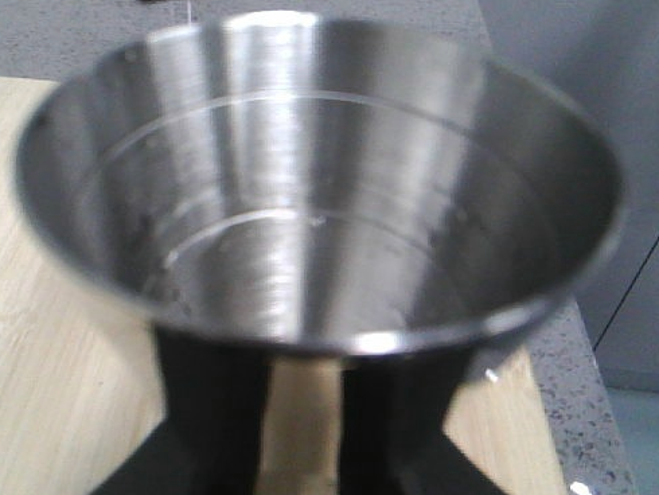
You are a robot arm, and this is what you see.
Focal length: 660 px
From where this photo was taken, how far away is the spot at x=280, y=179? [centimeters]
Approximately 12.7 cm.

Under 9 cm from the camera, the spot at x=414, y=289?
No

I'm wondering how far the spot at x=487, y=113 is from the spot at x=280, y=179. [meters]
They're about 0.041 m apart.

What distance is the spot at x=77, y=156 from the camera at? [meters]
It's about 0.092 m away.

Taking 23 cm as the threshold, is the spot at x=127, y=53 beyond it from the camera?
No

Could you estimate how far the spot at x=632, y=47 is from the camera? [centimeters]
Looks like 75.4 cm.

